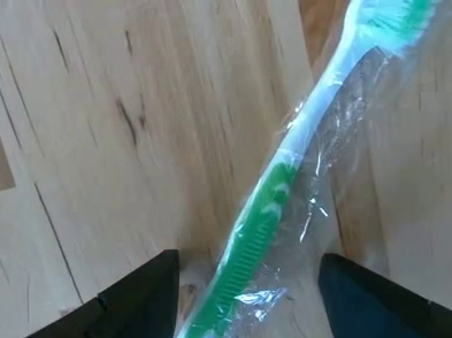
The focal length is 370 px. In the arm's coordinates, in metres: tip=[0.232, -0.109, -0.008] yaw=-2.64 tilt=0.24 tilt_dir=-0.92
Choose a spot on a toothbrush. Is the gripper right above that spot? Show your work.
Toothbrush: pixel (385, 23)
Where the gripper would land: (252, 274)
Error right in the image: about 0.028 m
Error up in the image: about 0.064 m
Image right, in the arm's axes = (cos(yaw), sin(yaw)) = (cos(-2.64), sin(-2.64)) = (-0.877, -0.481)
Image up, in the arm's axes = (-sin(yaw), cos(yaw)) = (0.481, -0.877)
Move = error right * image right + error up * image up = 0.028 * (-0.877, -0.481) + 0.064 * (0.481, -0.877) = (0.006, -0.070) m
New position = tip + move = (0.232, -0.109) + (0.006, -0.070) = (0.238, -0.179) m
Distance to move = sqrt(0.006^2 + (-0.070)^2) = 0.070 m
Lined up (within 0.02 m)? 0.070 >= 0.02, so no
